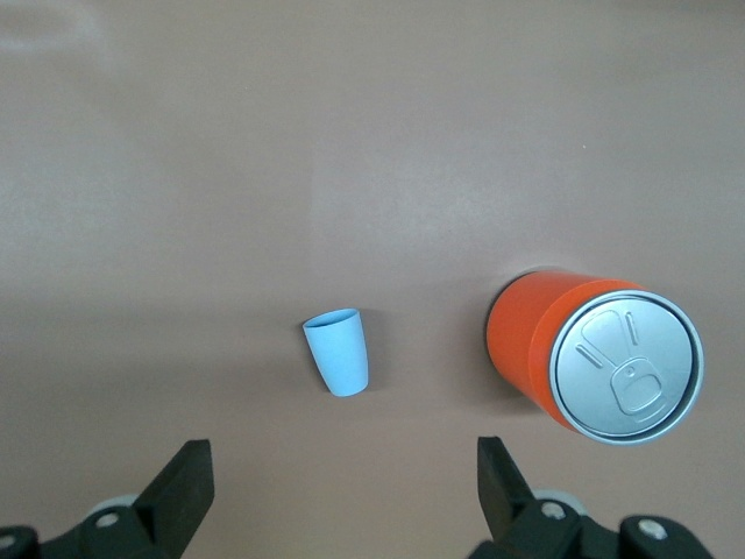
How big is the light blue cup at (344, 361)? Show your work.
Actual size ≈ 12.0 cm
Endpoints: (328, 312), (355, 393)
Size in the image = √((355 − 328)² + (393 − 312)²) = 85 px
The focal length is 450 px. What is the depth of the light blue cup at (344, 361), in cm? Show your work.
Depth = focal length × actual size ÷ size in the image = 450 × 12.0 ÷ 85 = 63.5 cm
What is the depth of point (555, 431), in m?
0.680
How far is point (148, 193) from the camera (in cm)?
63.1
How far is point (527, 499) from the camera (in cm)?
11.4
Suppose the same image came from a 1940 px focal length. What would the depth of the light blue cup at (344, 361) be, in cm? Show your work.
Depth = focal length × actual size ÷ size in the image = 1940 × 12.0 ÷ 85 = 273.9 cm
